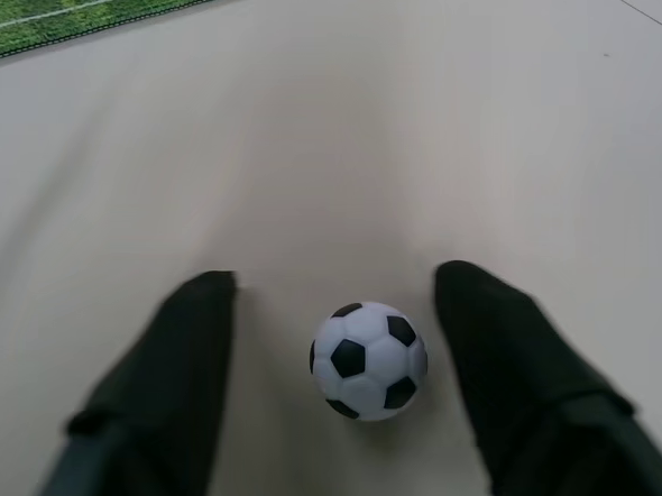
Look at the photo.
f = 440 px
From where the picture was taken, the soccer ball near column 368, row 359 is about 8.2 cm away.
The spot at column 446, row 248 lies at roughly 11.3 cm from the camera.
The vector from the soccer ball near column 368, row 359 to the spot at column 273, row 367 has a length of 2.2 cm.
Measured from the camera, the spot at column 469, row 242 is 11.4 cm away.
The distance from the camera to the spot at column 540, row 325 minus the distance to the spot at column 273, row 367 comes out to -2.2 cm.
